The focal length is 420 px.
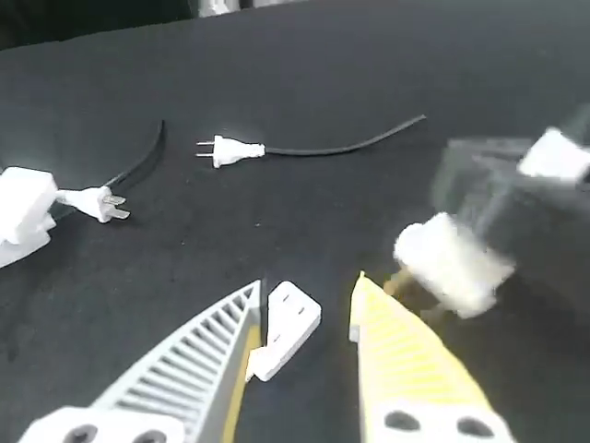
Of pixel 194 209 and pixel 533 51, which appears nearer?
pixel 194 209

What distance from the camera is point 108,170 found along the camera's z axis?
11.85 inches

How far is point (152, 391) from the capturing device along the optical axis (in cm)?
8.4

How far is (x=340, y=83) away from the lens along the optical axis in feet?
1.259

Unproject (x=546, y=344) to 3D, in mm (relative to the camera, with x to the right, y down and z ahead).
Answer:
(145, 71, 241)

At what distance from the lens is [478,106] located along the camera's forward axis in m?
0.367

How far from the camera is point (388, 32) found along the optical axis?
1.429 feet

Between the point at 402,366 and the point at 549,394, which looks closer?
the point at 402,366

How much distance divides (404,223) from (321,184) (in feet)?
0.212

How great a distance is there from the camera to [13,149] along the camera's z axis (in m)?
0.312

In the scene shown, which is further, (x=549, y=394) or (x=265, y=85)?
(x=265, y=85)

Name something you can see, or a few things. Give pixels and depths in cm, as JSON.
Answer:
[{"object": "loose plug", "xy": [231, 150], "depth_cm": 30.6}, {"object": "small white socket block", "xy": [288, 327], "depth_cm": 21.2}]

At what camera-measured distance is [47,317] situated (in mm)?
227

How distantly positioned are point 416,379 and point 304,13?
1.482ft

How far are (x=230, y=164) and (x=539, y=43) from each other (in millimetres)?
352

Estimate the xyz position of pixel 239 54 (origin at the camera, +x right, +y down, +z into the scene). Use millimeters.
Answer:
(-54, -162, 407)

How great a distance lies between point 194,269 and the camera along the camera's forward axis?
0.807ft

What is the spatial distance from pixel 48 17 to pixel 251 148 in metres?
0.456
